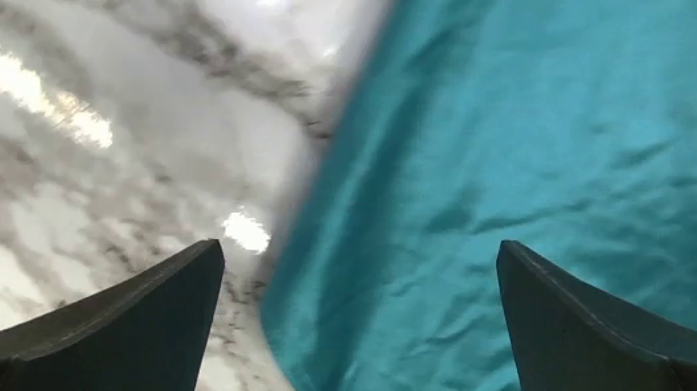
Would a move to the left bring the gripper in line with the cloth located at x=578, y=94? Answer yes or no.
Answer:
No.
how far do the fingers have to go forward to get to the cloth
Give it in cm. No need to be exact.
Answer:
Around 10 centimetres.
